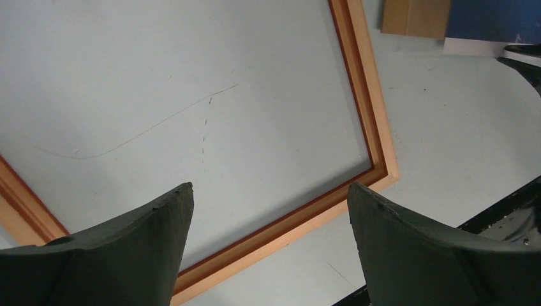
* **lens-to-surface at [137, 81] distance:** 219 mm.
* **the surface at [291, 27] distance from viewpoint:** 245 mm.
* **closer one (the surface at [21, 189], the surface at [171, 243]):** The surface at [171, 243].
